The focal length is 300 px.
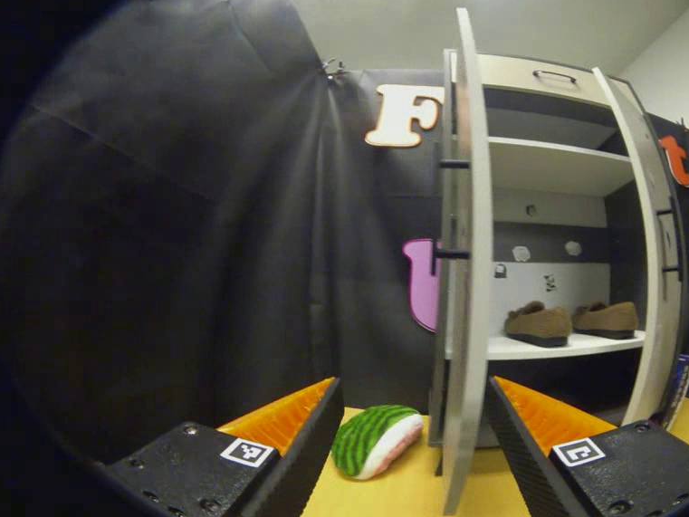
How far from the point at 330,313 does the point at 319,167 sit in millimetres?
509

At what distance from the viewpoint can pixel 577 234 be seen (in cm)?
60.2

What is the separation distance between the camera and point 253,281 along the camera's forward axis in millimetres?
667

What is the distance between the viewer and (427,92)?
2.777 ft

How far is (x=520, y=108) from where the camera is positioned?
52.3cm

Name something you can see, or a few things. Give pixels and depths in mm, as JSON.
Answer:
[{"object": "shelf", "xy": [552, 347], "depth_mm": 399}]

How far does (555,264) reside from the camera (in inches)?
24.37

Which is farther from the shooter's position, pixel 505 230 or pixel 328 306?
pixel 328 306

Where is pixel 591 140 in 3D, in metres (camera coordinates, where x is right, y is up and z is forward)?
(0.676, 0.397, 0.533)

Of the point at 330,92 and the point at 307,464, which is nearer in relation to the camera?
the point at 307,464

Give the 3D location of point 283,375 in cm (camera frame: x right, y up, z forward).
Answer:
(-17.0, -33.2, 67.8)

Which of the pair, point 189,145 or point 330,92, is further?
point 330,92

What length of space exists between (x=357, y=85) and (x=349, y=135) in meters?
0.27

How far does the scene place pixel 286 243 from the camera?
0.76 m

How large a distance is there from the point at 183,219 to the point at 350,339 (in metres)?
0.61

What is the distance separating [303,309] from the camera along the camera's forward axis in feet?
2.55

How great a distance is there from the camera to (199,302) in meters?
0.50

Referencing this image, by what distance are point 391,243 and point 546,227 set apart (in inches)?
17.72
